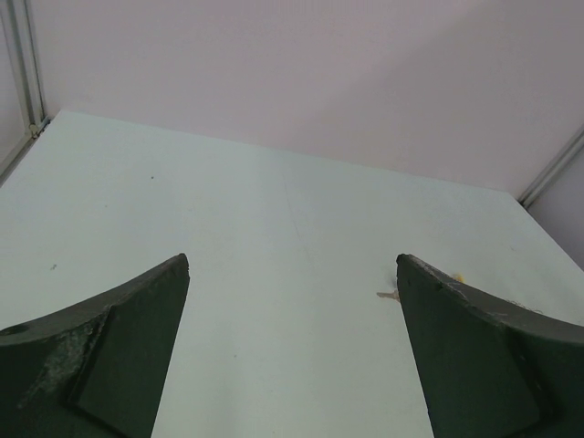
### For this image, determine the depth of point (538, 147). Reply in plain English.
The depth of point (538, 147) is 88.5 cm.

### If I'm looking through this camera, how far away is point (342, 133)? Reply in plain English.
From the lens, point (342, 133) is about 77.5 cm away.

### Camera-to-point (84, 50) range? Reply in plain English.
From the viewpoint of this photo, point (84, 50) is 59.2 cm away.

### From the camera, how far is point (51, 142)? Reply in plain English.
Along the camera's viewing axis, point (51, 142) is 57.7 cm out.

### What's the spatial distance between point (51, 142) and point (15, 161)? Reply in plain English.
A string stretched from point (51, 142) to point (15, 161) would measure 6.0 cm.

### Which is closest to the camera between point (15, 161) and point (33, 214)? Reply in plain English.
Of point (15, 161) and point (33, 214), the camera is closer to point (33, 214).

